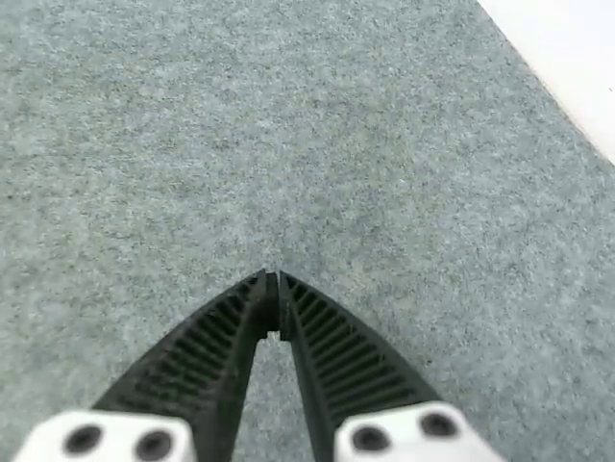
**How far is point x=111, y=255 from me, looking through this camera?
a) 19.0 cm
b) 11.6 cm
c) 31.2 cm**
a

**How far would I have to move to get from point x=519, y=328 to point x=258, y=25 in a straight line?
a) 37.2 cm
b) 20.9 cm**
b

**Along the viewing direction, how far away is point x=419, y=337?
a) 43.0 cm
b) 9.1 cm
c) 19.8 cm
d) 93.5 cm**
c

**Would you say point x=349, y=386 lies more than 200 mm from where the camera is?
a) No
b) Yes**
a

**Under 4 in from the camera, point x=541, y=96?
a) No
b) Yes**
a

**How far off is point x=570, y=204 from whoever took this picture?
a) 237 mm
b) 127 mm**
a

